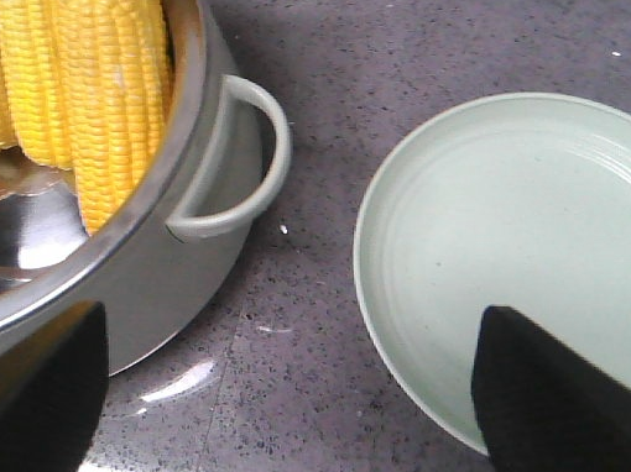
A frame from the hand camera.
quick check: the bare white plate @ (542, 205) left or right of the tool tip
right
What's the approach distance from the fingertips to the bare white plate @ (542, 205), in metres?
0.213 metres
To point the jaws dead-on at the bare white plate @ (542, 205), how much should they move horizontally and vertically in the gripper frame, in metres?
0.137 metres right; 0.057 metres down
